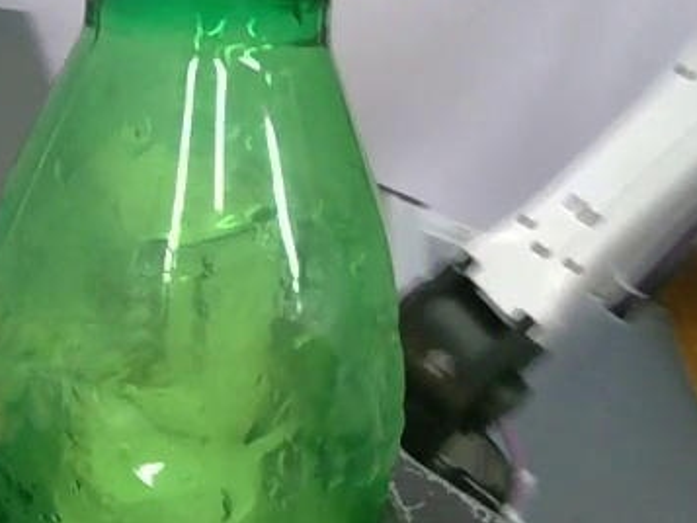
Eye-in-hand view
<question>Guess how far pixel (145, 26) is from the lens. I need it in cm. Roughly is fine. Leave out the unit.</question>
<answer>8</answer>
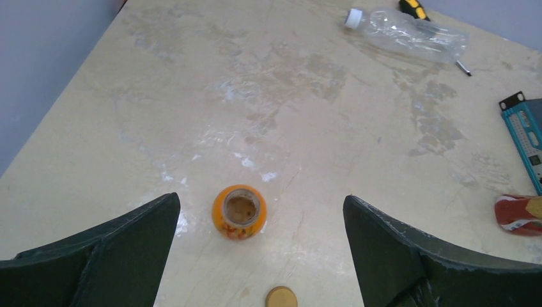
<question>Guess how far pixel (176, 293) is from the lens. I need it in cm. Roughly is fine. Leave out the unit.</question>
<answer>34</answer>
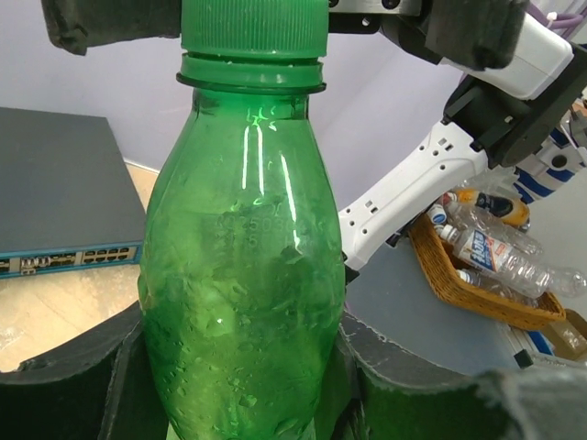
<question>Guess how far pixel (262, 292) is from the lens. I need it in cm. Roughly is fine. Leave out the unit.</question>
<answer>8</answer>
